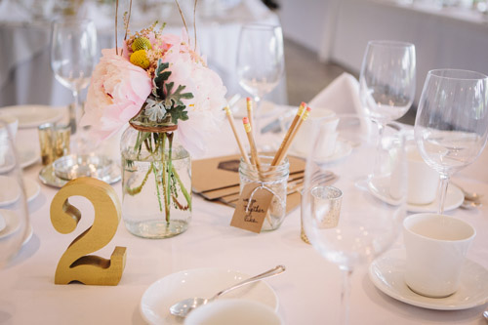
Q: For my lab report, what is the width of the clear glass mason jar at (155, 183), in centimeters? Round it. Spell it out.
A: nine centimetres
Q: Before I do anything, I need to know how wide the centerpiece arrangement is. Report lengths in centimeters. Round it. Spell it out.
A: eighteen centimetres
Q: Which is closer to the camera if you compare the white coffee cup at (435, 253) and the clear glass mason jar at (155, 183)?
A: the white coffee cup
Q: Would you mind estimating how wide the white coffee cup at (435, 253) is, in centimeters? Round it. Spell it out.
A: seven centimetres
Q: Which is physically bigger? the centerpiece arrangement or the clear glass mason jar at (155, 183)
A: the centerpiece arrangement
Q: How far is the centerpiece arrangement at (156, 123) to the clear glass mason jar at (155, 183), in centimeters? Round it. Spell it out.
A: nine centimetres
